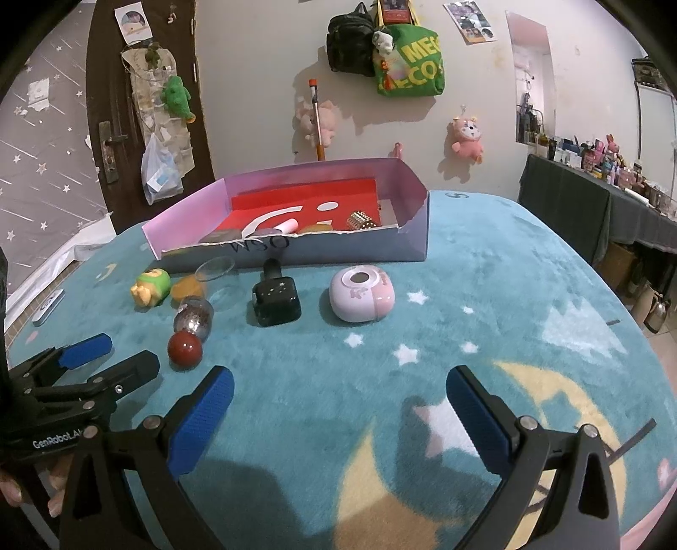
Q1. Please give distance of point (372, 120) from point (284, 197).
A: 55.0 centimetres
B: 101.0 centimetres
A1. B

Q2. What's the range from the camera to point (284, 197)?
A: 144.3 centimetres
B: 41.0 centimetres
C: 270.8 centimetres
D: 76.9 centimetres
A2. B

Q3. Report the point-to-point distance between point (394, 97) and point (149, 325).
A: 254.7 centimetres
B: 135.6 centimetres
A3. B

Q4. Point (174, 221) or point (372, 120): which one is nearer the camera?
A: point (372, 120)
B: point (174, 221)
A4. B

